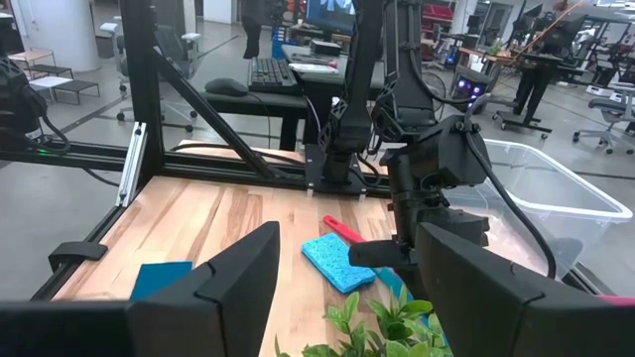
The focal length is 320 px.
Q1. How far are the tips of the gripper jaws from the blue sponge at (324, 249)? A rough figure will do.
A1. 0.40 m

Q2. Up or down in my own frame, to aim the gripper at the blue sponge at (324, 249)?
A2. down

